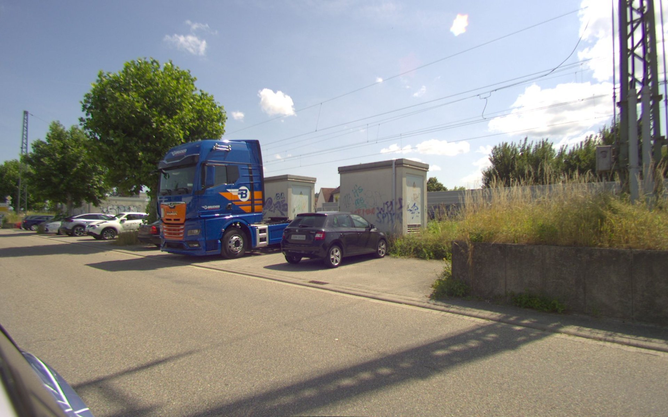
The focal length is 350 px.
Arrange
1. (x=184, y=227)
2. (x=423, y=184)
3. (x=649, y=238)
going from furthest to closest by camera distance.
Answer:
1. (x=423, y=184)
2. (x=184, y=227)
3. (x=649, y=238)

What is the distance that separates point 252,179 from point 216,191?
1.46 meters

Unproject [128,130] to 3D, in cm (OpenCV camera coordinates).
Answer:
(-899, -333, 1554)

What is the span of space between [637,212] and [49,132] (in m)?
34.5

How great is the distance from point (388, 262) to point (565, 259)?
5296 mm

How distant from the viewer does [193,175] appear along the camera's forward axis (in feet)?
33.0

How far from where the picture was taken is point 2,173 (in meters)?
48.4

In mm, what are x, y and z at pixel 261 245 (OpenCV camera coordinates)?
(-2318, 1268, 11904)

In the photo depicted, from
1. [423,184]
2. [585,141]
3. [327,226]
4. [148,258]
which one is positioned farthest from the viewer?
[585,141]

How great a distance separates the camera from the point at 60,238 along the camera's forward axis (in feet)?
72.4

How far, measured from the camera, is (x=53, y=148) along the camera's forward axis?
26320mm

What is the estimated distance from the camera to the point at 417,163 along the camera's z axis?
42.3ft

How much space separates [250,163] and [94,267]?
5.36 m

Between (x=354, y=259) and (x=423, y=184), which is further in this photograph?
(x=423, y=184)

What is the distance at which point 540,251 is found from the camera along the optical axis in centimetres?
502

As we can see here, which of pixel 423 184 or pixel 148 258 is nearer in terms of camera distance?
pixel 148 258

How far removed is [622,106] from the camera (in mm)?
6396

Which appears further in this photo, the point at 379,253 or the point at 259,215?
the point at 259,215

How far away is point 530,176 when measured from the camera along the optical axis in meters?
26.8

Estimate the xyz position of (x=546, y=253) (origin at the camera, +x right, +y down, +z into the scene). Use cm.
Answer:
(311, 64, 496)

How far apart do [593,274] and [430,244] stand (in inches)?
251

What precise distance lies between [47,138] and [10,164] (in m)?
30.8

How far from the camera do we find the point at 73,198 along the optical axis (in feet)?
93.9
